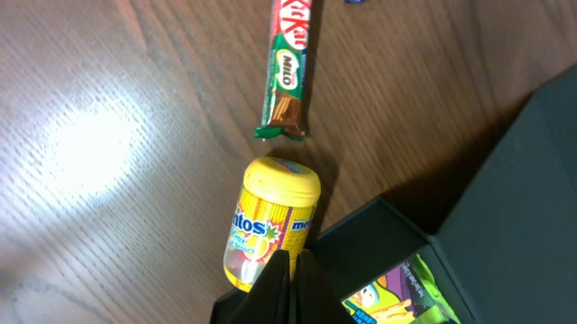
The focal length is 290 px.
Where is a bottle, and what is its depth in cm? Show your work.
Location: (281, 184)
Edge pixels: (233, 217), (306, 236)
Span in the image = sqrt((306 - 233)^2 + (236 - 217)^2) = 75 px
Actual span: about 5.4 cm
Distance from the camera = focal length * actual span / span in the image = 290 * 5.4 / 75 = 20.9 cm
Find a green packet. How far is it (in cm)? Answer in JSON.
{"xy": [281, 121], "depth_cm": 21.9}
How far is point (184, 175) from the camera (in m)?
0.241
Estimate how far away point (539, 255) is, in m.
0.240
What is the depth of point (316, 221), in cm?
26.1
